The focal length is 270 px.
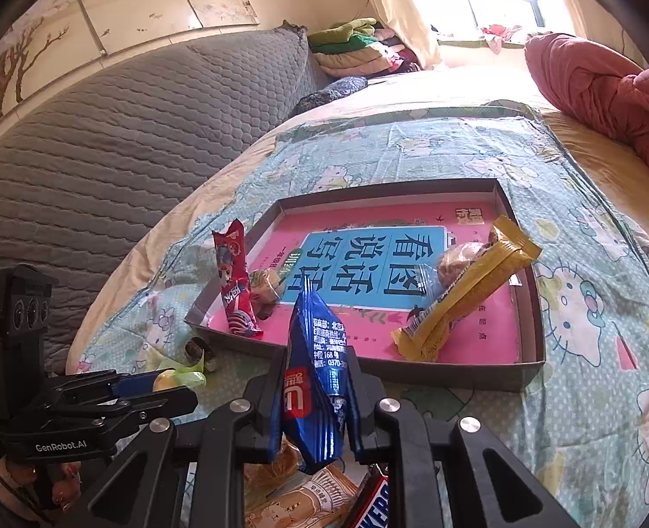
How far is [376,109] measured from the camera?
72.2cm

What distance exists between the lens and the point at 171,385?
148mm

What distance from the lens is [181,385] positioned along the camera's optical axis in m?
0.149

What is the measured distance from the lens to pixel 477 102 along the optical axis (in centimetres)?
55.3

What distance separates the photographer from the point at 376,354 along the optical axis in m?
0.184

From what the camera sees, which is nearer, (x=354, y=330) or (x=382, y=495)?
(x=382, y=495)

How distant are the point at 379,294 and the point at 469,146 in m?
0.352

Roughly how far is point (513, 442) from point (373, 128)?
0.641m

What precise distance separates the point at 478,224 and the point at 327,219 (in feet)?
0.623

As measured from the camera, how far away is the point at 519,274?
17.3cm

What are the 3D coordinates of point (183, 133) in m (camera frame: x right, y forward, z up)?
(-0.441, 0.696, 0.426)

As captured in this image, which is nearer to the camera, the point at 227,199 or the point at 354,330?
the point at 354,330

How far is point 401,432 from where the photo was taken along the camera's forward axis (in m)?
0.062

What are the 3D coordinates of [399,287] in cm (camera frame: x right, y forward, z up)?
(6.5, 22.6, -1.9)

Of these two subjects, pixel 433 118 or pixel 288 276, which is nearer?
pixel 288 276

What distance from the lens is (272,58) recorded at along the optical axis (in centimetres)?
107.1

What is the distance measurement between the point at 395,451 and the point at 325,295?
192mm

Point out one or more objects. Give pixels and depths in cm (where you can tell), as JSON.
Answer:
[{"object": "tan biscuit bag", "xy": [293, 508], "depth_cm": 10.4}, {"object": "small wrapped bun", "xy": [265, 286], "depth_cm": 25.0}, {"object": "clear-wrapped pastry", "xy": [454, 260]}, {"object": "yellow bar", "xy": [463, 290], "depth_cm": 14.7}, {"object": "blue cookie pack", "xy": [315, 373], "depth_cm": 7.8}]
